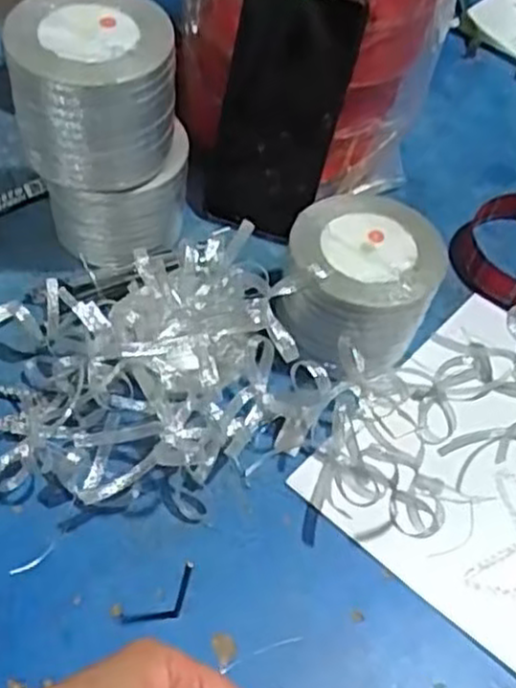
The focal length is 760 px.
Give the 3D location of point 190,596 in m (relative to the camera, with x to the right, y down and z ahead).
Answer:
(-0.038, 0.139, 0.405)

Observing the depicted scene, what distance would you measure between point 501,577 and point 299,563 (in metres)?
0.113

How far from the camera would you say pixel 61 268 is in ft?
1.736

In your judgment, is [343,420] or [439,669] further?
[343,420]

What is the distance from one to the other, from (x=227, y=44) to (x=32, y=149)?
0.158m

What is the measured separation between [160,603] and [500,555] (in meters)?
0.196

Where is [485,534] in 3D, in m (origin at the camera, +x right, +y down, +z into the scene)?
(0.130, 0.112, 0.451)

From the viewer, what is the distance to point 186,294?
462 mm

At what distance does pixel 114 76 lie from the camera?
415 mm

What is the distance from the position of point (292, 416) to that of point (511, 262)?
0.701ft

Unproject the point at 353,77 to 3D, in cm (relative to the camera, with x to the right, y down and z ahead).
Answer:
(5.9, -17.2, 52.5)

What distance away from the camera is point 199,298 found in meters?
0.457

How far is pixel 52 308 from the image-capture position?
0.505 meters

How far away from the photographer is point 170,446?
1.365 ft

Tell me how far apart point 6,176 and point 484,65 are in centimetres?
42.1

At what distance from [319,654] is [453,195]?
37.3cm

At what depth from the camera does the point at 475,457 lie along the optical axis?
480 millimetres

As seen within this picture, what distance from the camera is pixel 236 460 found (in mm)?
448

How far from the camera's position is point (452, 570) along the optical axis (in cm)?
43.6
